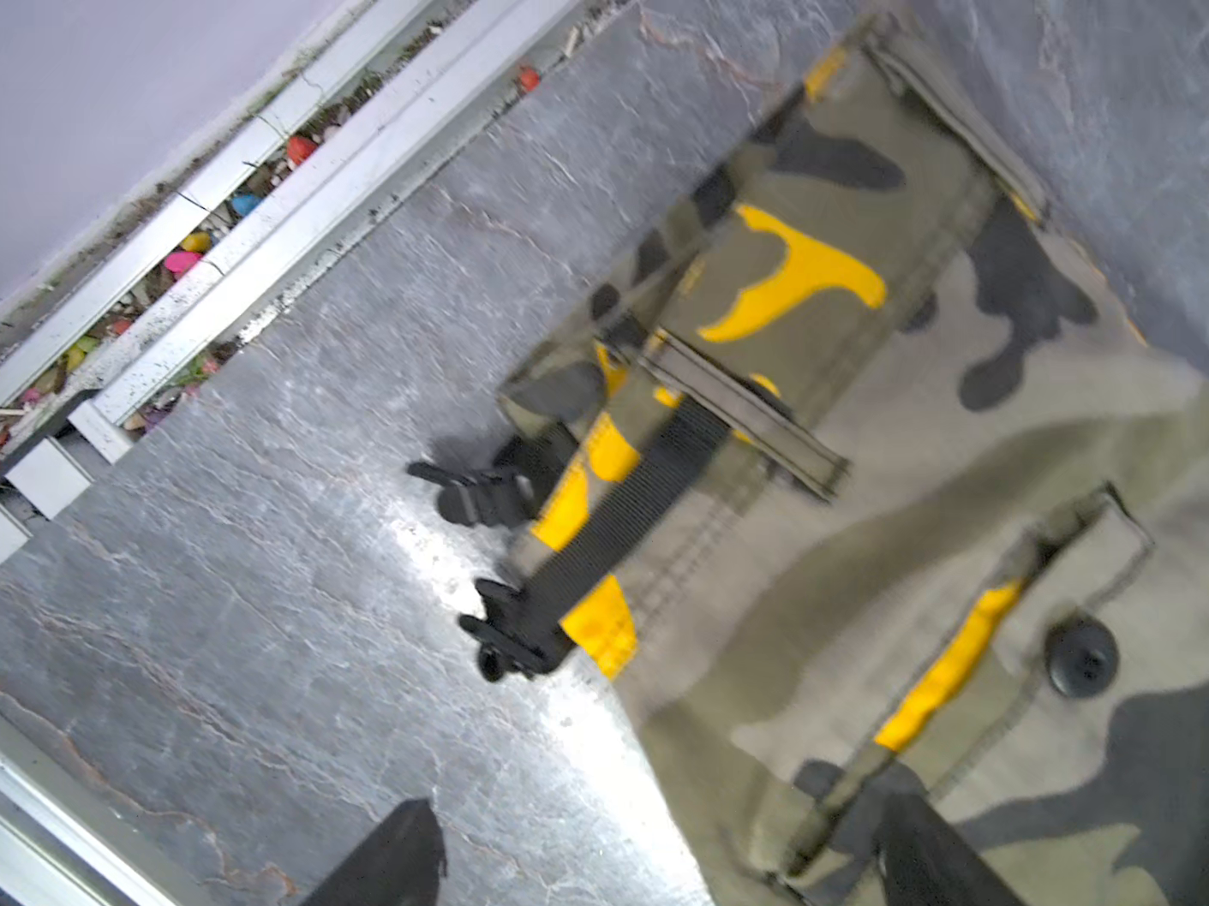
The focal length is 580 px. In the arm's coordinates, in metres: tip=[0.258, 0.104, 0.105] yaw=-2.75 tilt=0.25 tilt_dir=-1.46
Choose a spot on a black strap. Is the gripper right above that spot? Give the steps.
Black strap: at (521, 640)
Where the gripper would land: (624, 650)
Gap right in the image: about -0.029 m
Gap up in the image: about 0.001 m
Image right, in the arm's axes = (cos(yaw), sin(yaw)) = (cos(-2.75), sin(-2.75)) = (-0.924, -0.382)
Image up, in the arm's axes = (-sin(yaw), cos(yaw)) = (0.382, -0.924)
Move = gap right * image right + gap up * image up = -0.029 * (-0.924, -0.382) + 0.001 * (0.382, -0.924) = (0.027, 0.010) m
New position = tip + move = (0.258, 0.104) + (0.027, 0.010) = (0.285, 0.114) m
Distance to move = sqrt(0.027^2 + 0.010^2) = 0.029 m
Lined up (within 0.02 m)? 0.029 >= 0.02, so no
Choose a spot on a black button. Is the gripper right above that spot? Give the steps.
Black button: at (1080, 647)
Where the gripper would land: (624, 650)
Gap right in the image: about 0.127 m
Gap up in the image: about -0.002 m
Image right, in the arm's axes = (cos(yaw), sin(yaw)) = (cos(-2.75), sin(-2.75)) = (-0.924, -0.382)
Image up, in the arm's axes = (-sin(yaw), cos(yaw)) = (0.382, -0.924)
Move = gap right * image right + gap up * image up = 0.127 * (-0.924, -0.382) + (-0.002) * (0.382, -0.924) = (-0.118, -0.047) m
New position = tip + move = (0.258, 0.104) + (-0.118, -0.047) = (0.140, 0.057) m
Distance to move = sqrt((-0.118)^2 + (-0.047)^2) = 0.127 m
Lined up (within 0.02 m)? 0.127 >= 0.02, so no
